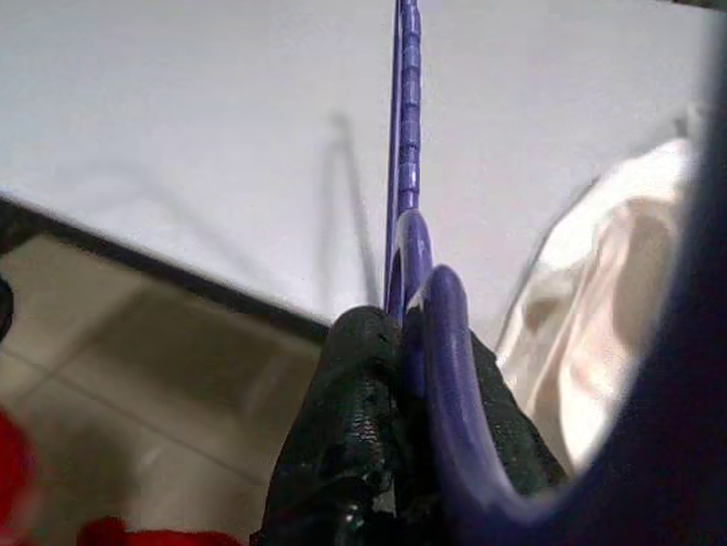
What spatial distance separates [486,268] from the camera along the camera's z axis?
23.0 cm

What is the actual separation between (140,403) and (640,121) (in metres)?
0.876

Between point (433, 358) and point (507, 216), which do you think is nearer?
point (433, 358)

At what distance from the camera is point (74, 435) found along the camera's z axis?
34.87 inches

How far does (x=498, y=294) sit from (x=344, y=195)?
9.0 centimetres

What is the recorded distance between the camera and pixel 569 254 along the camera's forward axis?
22.5 cm

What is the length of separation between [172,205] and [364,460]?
0.214 meters

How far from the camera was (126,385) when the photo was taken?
0.958 meters

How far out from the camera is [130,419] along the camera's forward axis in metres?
0.910

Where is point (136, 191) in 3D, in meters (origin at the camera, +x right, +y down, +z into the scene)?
(-0.107, -0.038, 0.255)

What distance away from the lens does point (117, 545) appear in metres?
0.764

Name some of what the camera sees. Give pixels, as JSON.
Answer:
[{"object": "purple hanger", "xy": [407, 171]}]

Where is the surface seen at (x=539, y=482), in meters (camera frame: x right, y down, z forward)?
(0.021, 0.025, 0.064)

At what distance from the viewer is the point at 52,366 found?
38.71 inches

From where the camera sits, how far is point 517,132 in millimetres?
327

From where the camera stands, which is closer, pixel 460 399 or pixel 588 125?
pixel 460 399

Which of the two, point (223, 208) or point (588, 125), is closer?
point (223, 208)

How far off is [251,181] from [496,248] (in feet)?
0.400
